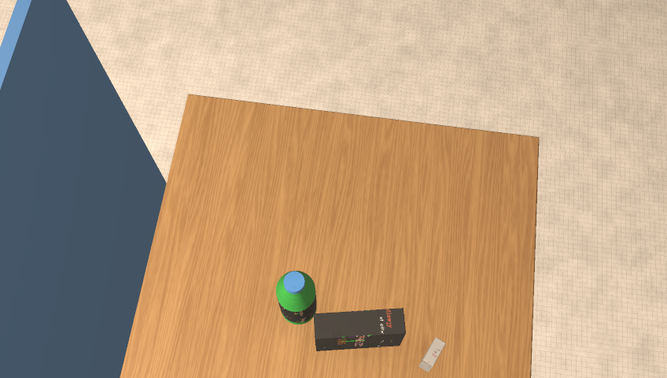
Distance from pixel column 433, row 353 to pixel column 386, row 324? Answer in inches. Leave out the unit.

3.5

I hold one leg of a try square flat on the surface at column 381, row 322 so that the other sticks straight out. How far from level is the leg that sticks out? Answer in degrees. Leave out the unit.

90

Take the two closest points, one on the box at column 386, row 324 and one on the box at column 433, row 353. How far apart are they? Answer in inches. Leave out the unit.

1.6

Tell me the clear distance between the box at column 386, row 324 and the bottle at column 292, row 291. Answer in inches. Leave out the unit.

0.6

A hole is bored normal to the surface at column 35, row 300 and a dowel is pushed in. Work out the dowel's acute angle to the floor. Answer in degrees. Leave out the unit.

0

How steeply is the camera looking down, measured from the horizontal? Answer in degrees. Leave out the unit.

68

